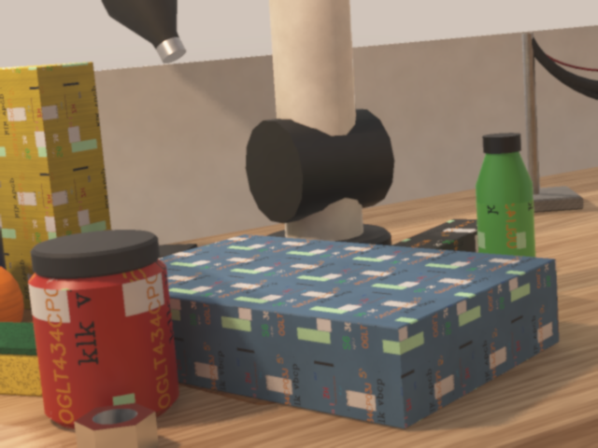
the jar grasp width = 0.080 metres
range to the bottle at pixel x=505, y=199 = 0.859 metres
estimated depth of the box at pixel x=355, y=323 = 0.619 metres
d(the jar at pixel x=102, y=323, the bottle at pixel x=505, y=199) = 0.362 metres
